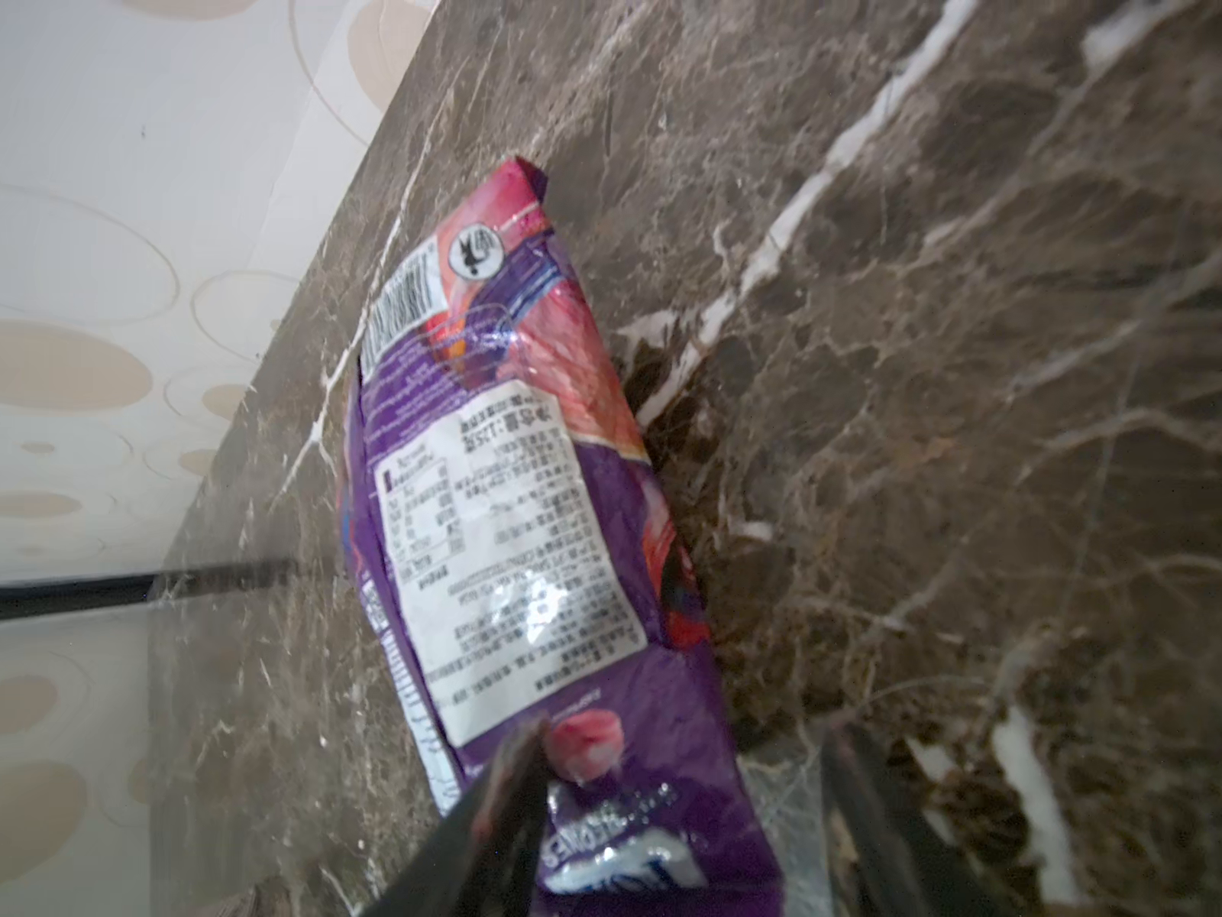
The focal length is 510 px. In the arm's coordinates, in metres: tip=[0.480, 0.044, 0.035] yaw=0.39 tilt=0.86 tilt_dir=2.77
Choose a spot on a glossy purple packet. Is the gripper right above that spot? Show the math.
Glossy purple packet: at (518, 562)
Spot straight below the gripper: (677, 747)
Error right in the image ≈ -0.025 m
Error up in the image ≈ 0.031 m
Image right, in the arm's axes = (cos(yaw), sin(yaw)) = (cos(0.39), sin(0.39)) = (0.925, 0.380)
Image up, in the arm's axes = (-sin(yaw), cos(yaw)) = (-0.380, 0.925)
Move = error right × image right + error up × image up = -0.025 × (0.925, 0.380) + 0.031 × (-0.380, 0.925) = (-0.035, 0.019) m
Goal = tip + move = (0.480, 0.044) + (-0.035, 0.019) = (0.445, 0.063) m
Distance to move = √((-0.035)² + 0.019²) = 0.040 m
Lined up (within 0.02 m)? 0.040 ≥ 0.02, so no
